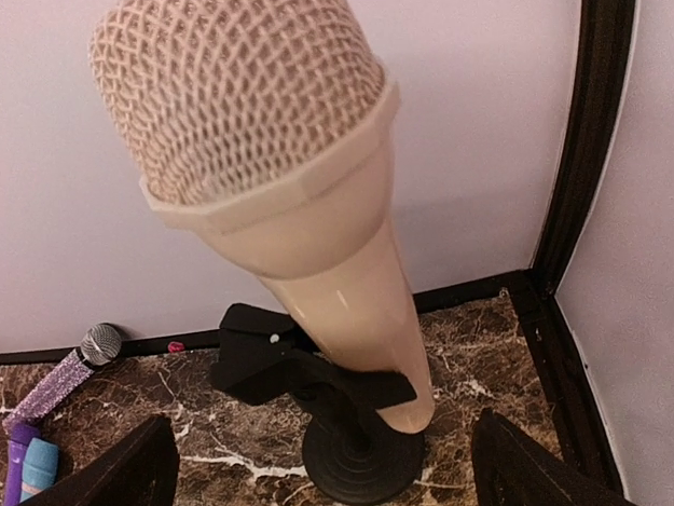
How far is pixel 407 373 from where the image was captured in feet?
0.394

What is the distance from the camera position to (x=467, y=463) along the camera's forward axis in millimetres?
272

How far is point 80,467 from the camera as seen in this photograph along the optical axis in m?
0.318

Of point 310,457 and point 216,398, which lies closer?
point 310,457

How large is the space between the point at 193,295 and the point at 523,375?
1.140 ft

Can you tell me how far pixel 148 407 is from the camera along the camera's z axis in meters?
0.364

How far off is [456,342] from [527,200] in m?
0.157

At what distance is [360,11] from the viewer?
0.193 meters

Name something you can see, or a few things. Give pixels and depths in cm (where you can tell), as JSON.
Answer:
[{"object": "cream microphone", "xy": [280, 187]}, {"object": "black stand", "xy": [362, 456], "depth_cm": 28.5}]

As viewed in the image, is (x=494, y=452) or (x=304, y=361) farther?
(x=304, y=361)

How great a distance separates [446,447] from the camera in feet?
0.938

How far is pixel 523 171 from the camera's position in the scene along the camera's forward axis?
11.65 inches

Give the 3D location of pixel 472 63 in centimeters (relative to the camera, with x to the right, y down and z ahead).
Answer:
(9.5, -13.1, 22.2)

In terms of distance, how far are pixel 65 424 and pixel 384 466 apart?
40.9 centimetres

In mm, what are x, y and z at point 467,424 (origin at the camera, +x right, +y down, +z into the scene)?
(118, 154, 295)

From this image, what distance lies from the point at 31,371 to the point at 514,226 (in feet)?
2.306

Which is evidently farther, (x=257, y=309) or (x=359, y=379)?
(x=257, y=309)

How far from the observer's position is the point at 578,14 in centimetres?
19.0
